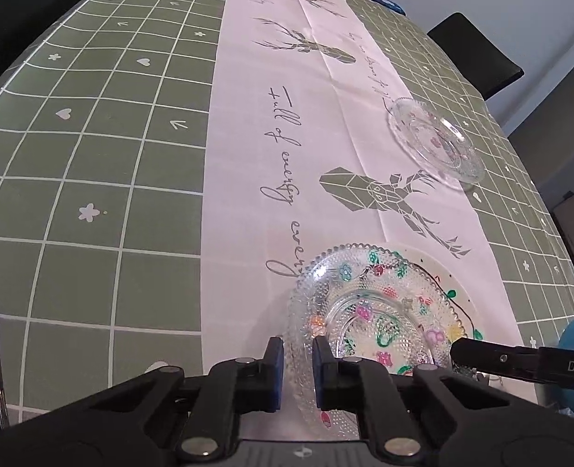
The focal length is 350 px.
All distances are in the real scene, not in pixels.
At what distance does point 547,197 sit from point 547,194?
0.03 m

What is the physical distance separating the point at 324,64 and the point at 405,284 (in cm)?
34.0

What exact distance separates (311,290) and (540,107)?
3121 millimetres

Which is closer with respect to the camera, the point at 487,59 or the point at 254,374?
the point at 254,374

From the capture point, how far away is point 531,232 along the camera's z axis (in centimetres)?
41.7

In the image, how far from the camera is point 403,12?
3.119 ft

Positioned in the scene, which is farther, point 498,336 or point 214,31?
point 214,31

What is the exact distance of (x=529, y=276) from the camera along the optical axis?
0.35 meters

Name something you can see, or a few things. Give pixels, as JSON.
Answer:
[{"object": "painted vine", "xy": [451, 293]}]

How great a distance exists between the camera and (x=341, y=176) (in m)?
0.30

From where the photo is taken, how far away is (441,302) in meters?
0.21

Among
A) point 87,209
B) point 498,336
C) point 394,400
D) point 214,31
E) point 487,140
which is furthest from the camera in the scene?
point 487,140

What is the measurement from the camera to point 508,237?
36.9 cm

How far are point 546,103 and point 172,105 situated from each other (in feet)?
10.08

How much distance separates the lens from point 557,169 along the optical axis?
6.566 ft

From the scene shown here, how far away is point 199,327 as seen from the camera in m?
0.18

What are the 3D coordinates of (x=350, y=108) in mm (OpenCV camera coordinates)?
(72, -146, 379)

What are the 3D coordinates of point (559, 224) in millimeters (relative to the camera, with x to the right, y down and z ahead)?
(2171, -123, 2137)
